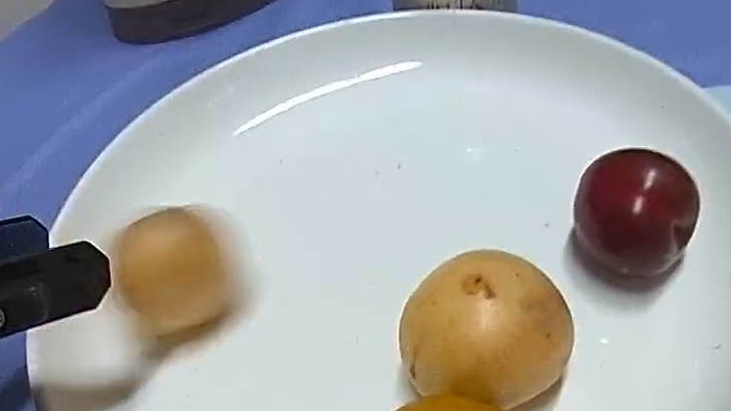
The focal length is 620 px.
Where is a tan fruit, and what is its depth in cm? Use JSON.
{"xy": [487, 328], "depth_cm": 14.9}
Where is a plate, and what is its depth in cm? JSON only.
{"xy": [358, 151], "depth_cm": 25.1}
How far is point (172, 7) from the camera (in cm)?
35.5
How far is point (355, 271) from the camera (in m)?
0.211
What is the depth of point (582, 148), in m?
0.240
